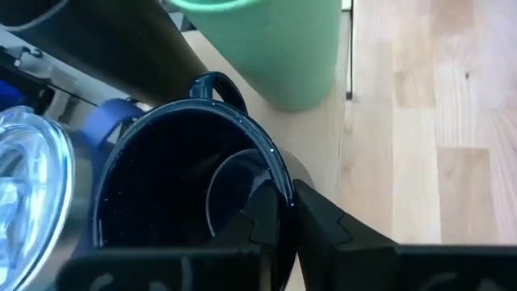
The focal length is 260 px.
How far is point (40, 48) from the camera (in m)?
0.139
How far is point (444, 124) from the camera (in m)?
0.304
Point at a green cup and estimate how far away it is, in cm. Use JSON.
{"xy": [273, 35], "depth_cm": 11.3}
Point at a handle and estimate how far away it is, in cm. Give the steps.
Position in the image: (115, 112)
Endpoints: (86, 136), (130, 103)
Span in pixels = sqrt((130 - 86)^2 + (136 - 103)^2) = 55 px
Real span: about 3.1 cm
Distance = focal length * real span / span in pixels = 260 * 3.1 / 55 = 14.7 cm
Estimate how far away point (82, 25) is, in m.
0.130
